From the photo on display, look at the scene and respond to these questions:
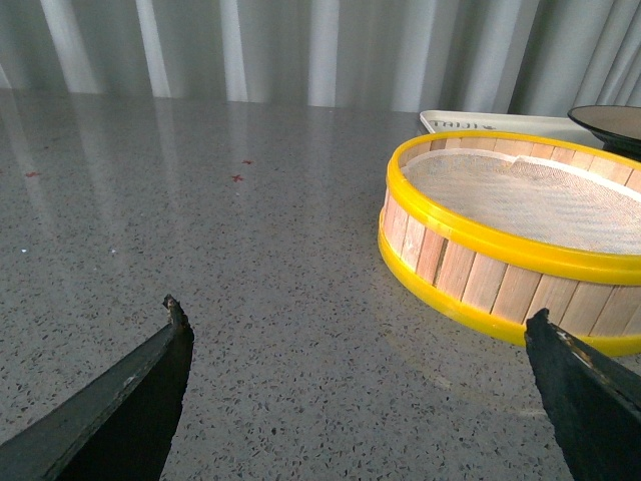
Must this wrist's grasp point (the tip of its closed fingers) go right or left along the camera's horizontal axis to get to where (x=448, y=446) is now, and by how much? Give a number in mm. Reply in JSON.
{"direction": "right", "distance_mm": 49}

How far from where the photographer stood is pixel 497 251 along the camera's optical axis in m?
0.214

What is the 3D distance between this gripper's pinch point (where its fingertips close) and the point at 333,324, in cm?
14.4

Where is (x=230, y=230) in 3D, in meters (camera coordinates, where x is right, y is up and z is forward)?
(-0.074, 0.013, 0.330)

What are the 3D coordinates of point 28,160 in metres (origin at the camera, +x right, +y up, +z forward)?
(-0.321, 0.094, 0.436)

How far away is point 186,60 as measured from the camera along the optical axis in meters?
0.688

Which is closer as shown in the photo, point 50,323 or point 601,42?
point 50,323

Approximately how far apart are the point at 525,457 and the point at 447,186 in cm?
23.4

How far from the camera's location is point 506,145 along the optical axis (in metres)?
0.385

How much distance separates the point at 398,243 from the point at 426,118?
463 millimetres

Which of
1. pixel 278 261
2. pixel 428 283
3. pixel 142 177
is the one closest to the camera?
pixel 428 283

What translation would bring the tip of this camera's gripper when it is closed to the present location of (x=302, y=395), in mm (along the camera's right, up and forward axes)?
(-18, -53, 97)

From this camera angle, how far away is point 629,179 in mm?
333

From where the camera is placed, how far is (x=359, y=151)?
1.692 feet

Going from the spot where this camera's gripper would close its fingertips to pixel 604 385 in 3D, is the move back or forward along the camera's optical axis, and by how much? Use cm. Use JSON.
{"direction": "back", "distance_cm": 2.7}

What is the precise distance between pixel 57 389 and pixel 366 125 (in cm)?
54.6

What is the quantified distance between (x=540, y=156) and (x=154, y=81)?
2.047 feet

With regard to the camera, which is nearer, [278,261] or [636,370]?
[636,370]

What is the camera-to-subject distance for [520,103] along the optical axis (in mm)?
754

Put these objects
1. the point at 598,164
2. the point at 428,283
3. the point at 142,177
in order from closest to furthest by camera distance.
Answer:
the point at 428,283 < the point at 598,164 < the point at 142,177

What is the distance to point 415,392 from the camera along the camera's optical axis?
20.3 centimetres

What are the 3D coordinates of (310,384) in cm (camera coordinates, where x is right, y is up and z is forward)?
(-0.5, -7.0, 20.4)

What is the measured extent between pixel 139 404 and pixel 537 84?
845 mm

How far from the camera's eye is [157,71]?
2.233 feet

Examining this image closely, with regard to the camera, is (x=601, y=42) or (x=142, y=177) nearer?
(x=142, y=177)

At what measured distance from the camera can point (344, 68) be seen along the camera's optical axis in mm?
686

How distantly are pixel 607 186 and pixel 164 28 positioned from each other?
66.1 cm
